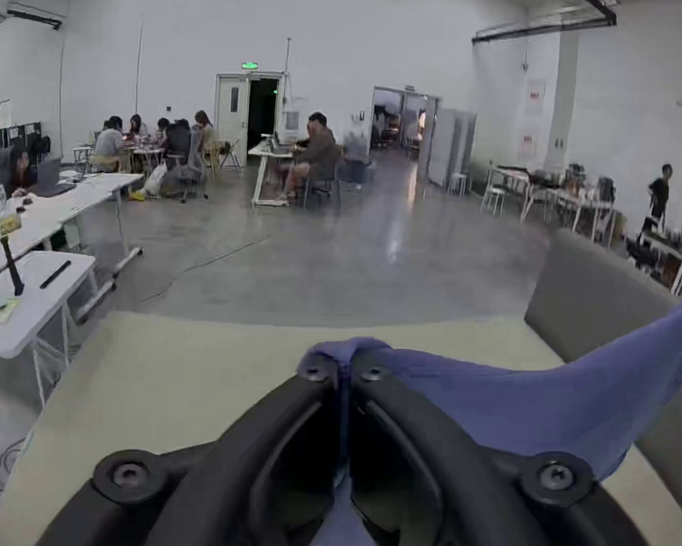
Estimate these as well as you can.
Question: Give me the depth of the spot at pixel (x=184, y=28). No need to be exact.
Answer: 434 centimetres

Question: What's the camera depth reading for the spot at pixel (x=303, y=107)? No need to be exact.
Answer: 577 centimetres

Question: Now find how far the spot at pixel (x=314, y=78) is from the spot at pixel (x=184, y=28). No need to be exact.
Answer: 321 centimetres

